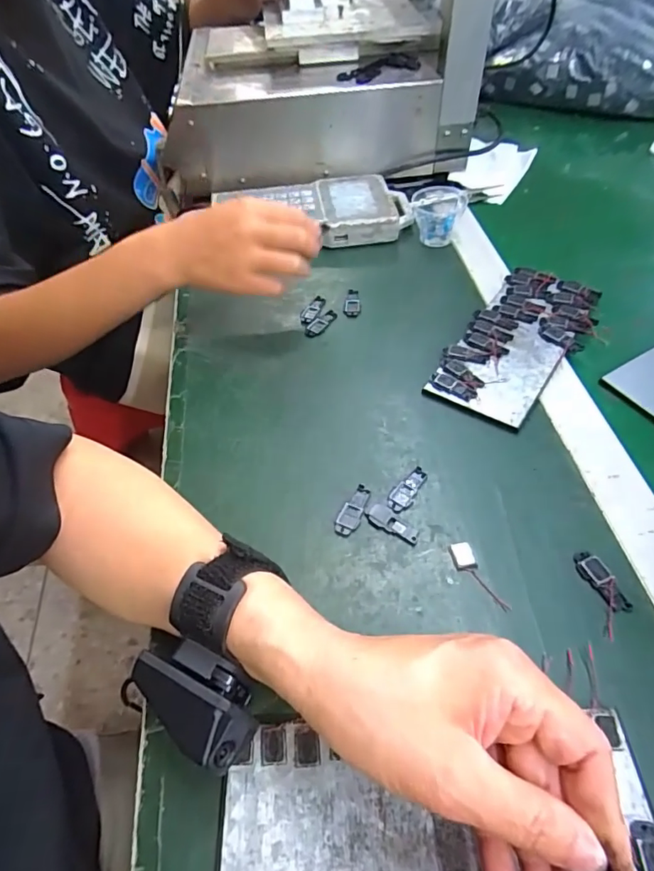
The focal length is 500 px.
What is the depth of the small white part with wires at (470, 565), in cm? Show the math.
Opposite edges: (461, 542), (505, 610)
Physical size: about 5.1 cm
Apparent size = sqrt((505 - 461)^2 + (610 - 542)^2) = 81 px
Distance = focal length * physical size / apparent size = 500 * 5.1 / 81 = 31.5 cm
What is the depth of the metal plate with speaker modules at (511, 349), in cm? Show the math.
Opposite edges: (571, 280), (470, 411)
Physical size: about 14.5 cm
Apparent size = sqrt((571 - 470)^2 + (411 - 280)^2) = 165 px
Distance = focal length * physical size / apparent size = 500 * 14.5 / 165 = 43.9 cm
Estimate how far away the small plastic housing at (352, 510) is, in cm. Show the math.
Opposite edges: (367, 488), (338, 535)
Physical size: about 3.8 cm
Apparent size = sqrt((367 - 338)^2 + (535 - 488)^2) = 55 px
Distance = focal length * physical size / apparent size = 500 * 3.8 / 55 = 34.5 cm
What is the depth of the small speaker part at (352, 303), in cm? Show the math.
Opposite edges: (354, 290), (350, 318)
Physical size: about 2.8 cm
Apparent size = sqrt((354 - 350)^2 + (318 - 290)^2) = 28 px
Distance = focal length * physical size / apparent size = 500 * 2.8 / 28 = 50.0 cm
